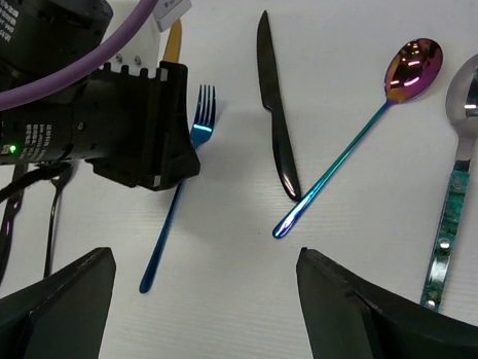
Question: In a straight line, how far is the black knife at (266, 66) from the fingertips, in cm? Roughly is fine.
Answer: approx. 30 cm

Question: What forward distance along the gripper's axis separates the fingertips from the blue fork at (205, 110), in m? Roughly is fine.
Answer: approx. 0.26 m

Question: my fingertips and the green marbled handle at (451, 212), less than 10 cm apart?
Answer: nope

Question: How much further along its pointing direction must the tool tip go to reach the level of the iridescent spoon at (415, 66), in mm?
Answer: approx. 216 mm

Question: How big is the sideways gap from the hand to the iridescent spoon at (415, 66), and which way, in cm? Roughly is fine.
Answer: right 17 cm

